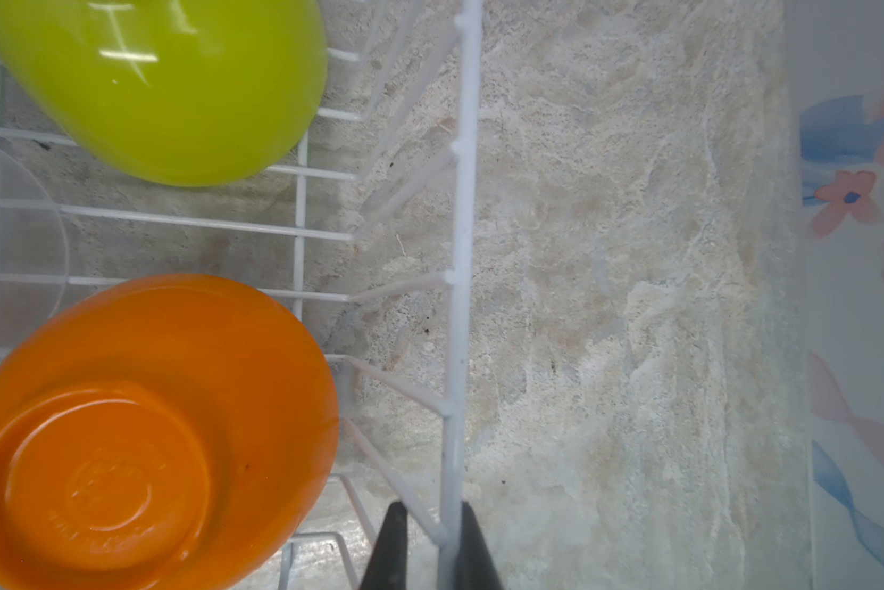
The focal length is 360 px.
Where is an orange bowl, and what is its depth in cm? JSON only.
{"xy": [149, 440], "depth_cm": 8.5}
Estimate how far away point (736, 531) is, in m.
0.238
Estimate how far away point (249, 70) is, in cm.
10.9
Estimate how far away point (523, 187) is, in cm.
20.5
